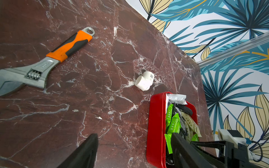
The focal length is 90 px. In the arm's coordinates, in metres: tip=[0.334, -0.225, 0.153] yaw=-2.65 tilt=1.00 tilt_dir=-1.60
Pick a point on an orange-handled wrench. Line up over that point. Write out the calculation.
Orange-handled wrench: pixel (43, 66)
Where the gripper would land: (93, 128)
Offset right in the picture ≈ -0.101 m
Offset up in the picture ≈ 0.099 m
Picture right, in the arm's axes = (cos(yaw), sin(yaw)) = (cos(-2.65), sin(-2.65)) = (-0.882, -0.472)
Picture up, in the arm's axes = (-sin(yaw), cos(yaw)) = (0.472, -0.882)
Move = offset right × picture right + offset up × picture up = -0.101 × (-0.882, -0.472) + 0.099 × (0.472, -0.882) = (0.136, -0.040) m
New position = tip + move = (0.334, -0.225) + (0.136, -0.040) = (0.470, -0.265) m
Length of the move = √(0.136² + (-0.040)²) = 0.142 m
Lined up already (within 0.02 m)? 0.142 ≥ 0.02, so no
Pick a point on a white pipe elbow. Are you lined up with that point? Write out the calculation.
White pipe elbow: pixel (143, 81)
Where the gripper would land: (93, 128)
Offset right in the picture ≈ 0.111 m
Offset up in the picture ≈ 0.113 m
Picture right, in the arm's axes = (cos(yaw), sin(yaw)) = (cos(-2.65), sin(-2.65)) = (-0.882, -0.472)
Picture up, in the arm's axes = (-sin(yaw), cos(yaw)) = (0.472, -0.882)
Move = offset right × picture right + offset up × picture up = 0.111 × (-0.882, -0.472) + 0.113 × (0.472, -0.882) = (-0.045, -0.152) m
New position = tip + move = (0.334, -0.225) + (-0.045, -0.152) = (0.289, -0.377) m
Length of the move = √((-0.045)² + (-0.152)²) = 0.159 m
Lined up (within 0.02 m)? 0.159 ≥ 0.02, so no
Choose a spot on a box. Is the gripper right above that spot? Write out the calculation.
Box: pixel (156, 123)
Where the gripper would land: (93, 128)
Offset right in the picture ≈ 0.153 m
Offset up in the picture ≈ 0.006 m
Picture right, in the arm's axes = (cos(yaw), sin(yaw)) = (cos(-2.65), sin(-2.65)) = (-0.882, -0.472)
Picture up, in the arm's axes = (-sin(yaw), cos(yaw)) = (0.472, -0.882)
Move = offset right × picture right + offset up × picture up = 0.153 × (-0.882, -0.472) + 0.006 × (0.472, -0.882) = (-0.132, -0.078) m
New position = tip + move = (0.334, -0.225) + (-0.132, -0.078) = (0.202, -0.303) m
Length of the move = √((-0.132)² + (-0.078)²) = 0.153 m
Lined up (within 0.02 m)? 0.153 ≥ 0.02, so no
